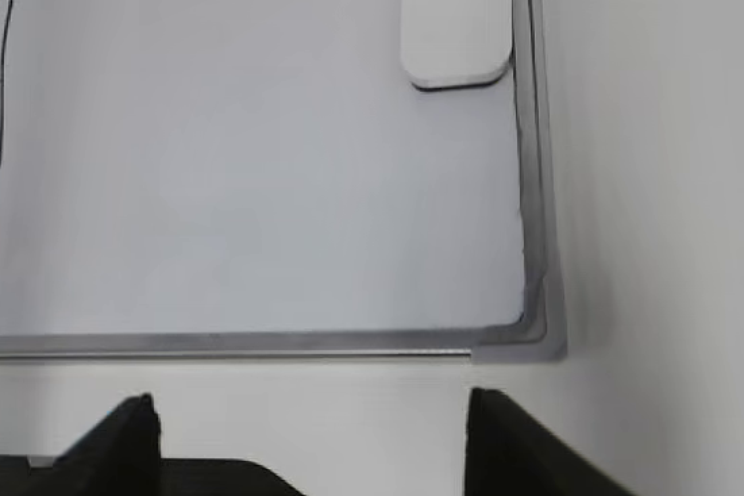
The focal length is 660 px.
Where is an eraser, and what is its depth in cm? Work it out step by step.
Pixel: (457, 41)
Endpoints: (400, 44), (511, 44)
Span in the image = 511 - 400 = 111 px
Actual span ≈ 6.3 cm
Depth = focal length · actual span / span in the image = 660 · 6.3 / 111 = 37.5 cm
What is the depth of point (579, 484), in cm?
8.7
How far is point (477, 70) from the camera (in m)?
0.373
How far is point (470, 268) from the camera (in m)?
0.357
